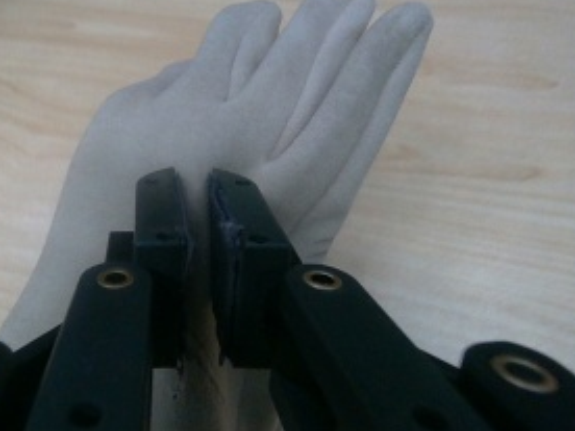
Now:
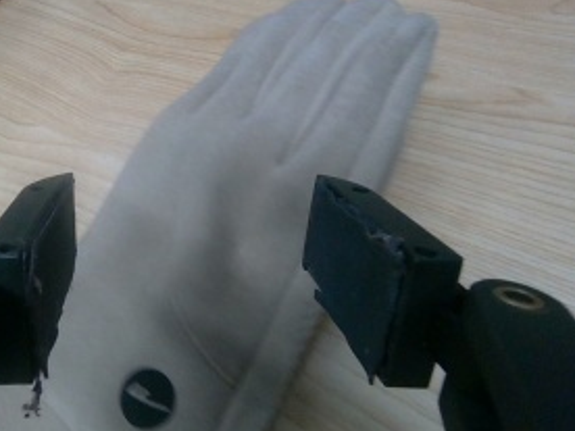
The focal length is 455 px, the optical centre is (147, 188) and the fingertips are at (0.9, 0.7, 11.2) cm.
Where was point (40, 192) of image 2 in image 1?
[28, 354]
